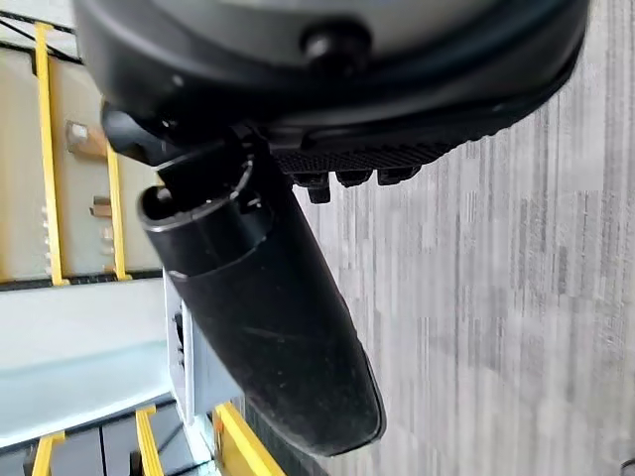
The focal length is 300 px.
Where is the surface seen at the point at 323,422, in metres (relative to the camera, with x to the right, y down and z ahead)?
(0.002, 0.055, 0.093)

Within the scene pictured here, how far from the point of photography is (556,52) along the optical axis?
0.050 metres

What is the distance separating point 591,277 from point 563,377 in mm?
185

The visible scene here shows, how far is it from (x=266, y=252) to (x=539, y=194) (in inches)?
25.26

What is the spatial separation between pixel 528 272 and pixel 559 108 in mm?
292

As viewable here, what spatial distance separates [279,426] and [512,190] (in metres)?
0.647

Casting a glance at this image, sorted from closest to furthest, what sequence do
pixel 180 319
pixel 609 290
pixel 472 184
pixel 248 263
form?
pixel 248 263 → pixel 609 290 → pixel 472 184 → pixel 180 319

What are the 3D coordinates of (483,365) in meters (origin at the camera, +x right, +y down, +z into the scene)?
(0.355, 0.253, 0.642)

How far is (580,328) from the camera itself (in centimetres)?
50.2

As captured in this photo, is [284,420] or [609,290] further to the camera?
[609,290]

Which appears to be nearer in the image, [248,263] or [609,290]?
[248,263]

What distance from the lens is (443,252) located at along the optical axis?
28.05 inches

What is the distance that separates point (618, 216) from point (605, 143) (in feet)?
0.386

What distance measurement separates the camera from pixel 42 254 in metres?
1.988

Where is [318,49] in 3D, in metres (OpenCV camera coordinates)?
(0.000, -0.030, 0.044)

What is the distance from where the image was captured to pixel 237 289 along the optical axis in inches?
2.74

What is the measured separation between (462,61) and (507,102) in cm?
1.4

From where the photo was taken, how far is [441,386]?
0.733 m

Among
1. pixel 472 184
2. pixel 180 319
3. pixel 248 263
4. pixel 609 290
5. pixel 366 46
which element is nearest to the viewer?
pixel 366 46

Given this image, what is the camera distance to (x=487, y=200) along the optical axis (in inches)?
24.51

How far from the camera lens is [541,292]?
54.9 centimetres

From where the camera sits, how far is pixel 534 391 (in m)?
0.563
